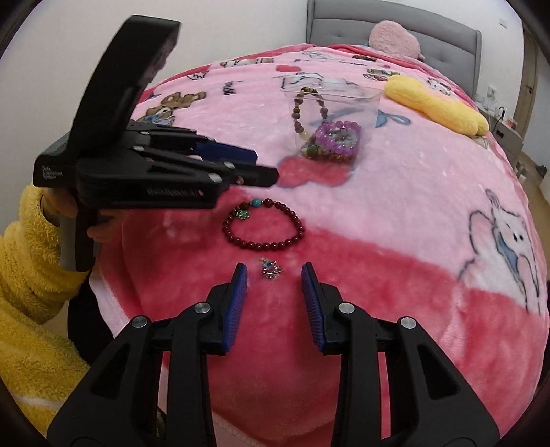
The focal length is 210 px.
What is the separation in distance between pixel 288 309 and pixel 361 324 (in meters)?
0.05

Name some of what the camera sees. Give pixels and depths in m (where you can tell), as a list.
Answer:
- dark red bead bracelet (264, 225)
- small charm (270, 269): 0.131 m

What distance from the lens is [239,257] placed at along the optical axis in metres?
0.14

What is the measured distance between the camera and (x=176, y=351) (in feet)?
0.17

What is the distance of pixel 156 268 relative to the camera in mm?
138

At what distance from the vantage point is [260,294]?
119 millimetres

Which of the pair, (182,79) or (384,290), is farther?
(182,79)

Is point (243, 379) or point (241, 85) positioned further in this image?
point (241, 85)

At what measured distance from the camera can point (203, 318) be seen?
0.07m

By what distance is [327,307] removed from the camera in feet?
0.26

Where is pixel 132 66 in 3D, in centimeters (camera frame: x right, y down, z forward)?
(-6.8, -7.3, 6.5)

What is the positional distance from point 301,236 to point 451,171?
223mm

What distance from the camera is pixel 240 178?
143mm

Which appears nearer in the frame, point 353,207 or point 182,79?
point 353,207

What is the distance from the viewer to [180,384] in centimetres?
3.9

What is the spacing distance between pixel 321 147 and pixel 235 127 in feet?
0.45

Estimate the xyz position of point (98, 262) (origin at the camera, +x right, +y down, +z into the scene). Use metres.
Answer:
(-0.186, 0.047, 0.163)

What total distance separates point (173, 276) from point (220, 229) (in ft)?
0.17
